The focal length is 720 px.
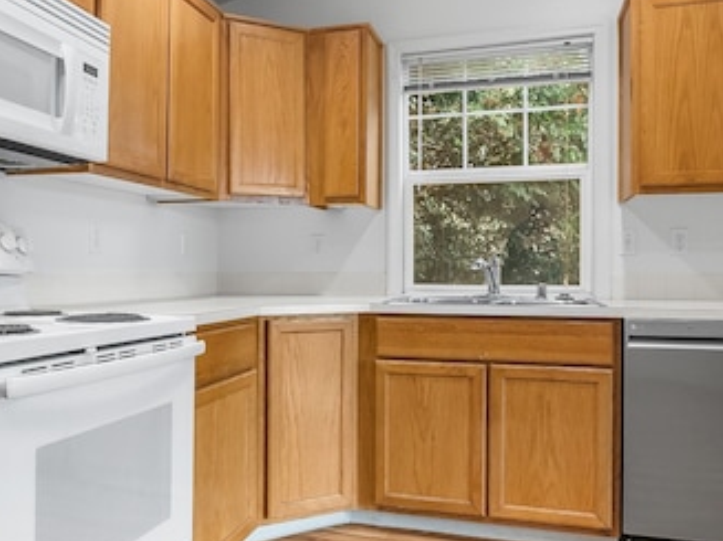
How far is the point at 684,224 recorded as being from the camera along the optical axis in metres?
3.24

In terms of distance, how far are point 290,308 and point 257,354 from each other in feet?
0.73

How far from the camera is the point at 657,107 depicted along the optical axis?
2.93 m

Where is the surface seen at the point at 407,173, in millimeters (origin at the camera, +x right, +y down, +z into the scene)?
(220, -478, 3574)

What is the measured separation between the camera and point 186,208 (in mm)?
3350

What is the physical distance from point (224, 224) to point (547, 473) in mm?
1949

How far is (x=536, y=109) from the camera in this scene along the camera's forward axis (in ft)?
11.4

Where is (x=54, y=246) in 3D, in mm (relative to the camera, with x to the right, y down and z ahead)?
(-1062, -84, 2407)

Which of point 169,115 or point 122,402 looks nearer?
point 122,402

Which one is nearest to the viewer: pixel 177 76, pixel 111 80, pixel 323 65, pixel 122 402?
pixel 122 402

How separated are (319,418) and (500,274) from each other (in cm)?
115

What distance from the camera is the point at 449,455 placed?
112 inches

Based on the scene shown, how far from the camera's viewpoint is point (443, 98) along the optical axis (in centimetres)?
358

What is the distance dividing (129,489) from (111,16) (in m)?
1.44

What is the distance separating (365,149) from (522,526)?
1708 millimetres

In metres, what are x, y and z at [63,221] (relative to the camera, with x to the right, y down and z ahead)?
(-1.05, -0.17, 2.46)

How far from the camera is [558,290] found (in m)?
3.39

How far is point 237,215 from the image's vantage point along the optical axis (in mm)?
3676

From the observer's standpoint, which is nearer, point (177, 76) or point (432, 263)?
point (177, 76)

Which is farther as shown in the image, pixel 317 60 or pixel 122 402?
pixel 317 60

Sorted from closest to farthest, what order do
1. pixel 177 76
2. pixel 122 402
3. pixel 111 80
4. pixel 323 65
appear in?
pixel 122 402, pixel 111 80, pixel 177 76, pixel 323 65

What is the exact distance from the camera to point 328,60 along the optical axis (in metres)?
3.26

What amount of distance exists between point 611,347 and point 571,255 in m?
0.78
